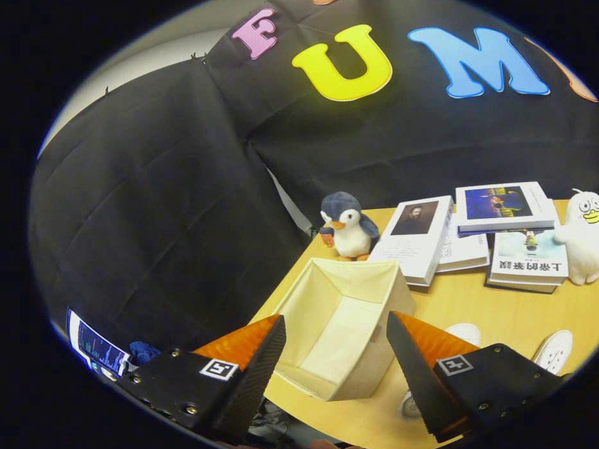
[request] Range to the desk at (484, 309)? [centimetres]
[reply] approximately 25.3 centimeters
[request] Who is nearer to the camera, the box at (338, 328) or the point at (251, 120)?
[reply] the box at (338, 328)
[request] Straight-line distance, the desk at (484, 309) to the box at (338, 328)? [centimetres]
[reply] approximately 33.3 centimeters
